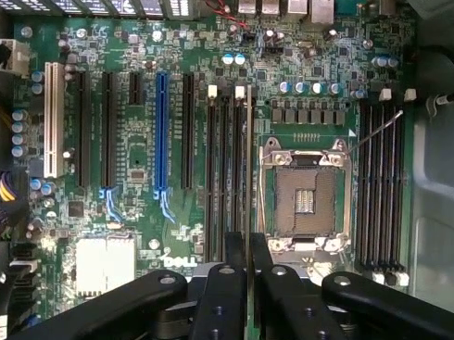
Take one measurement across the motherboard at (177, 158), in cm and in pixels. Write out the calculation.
True span: about 31.8 cm
Edge pixels: (15, 168), (410, 144)
Span in the image = sqrt((410 - 15)^2 + (168 - 144)^2) = 396 px
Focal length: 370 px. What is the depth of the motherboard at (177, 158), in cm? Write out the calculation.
Depth = focal length * true span / span in the image = 370 * 31.8 / 396 = 29.7 cm
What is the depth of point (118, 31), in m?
0.28
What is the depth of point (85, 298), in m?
0.29
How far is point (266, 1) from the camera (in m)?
0.28
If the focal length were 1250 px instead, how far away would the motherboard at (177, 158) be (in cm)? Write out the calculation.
Depth = focal length * true span / span in the image = 1250 * 31.8 / 396 = 100.4 cm
